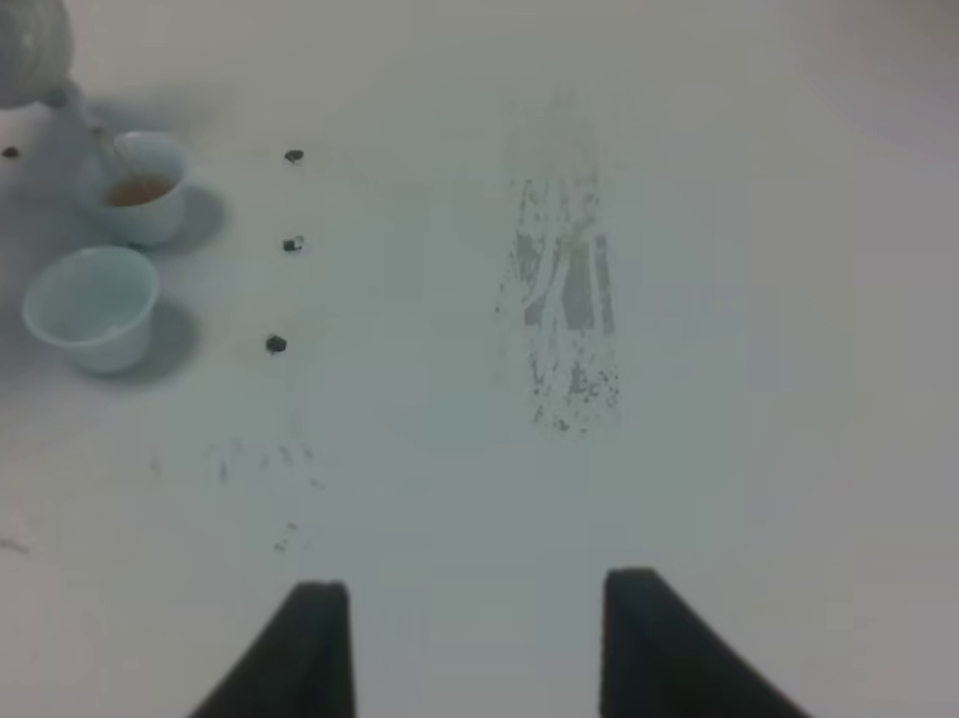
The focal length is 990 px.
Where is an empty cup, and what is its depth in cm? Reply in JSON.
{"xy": [88, 307], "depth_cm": 46.9}
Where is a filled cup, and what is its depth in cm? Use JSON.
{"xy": [144, 188], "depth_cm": 50.5}
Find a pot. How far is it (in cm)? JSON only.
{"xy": [10, 42], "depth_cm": 47.0}
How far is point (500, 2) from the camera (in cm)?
66.3
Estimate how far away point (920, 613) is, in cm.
38.5
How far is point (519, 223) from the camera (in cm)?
52.9
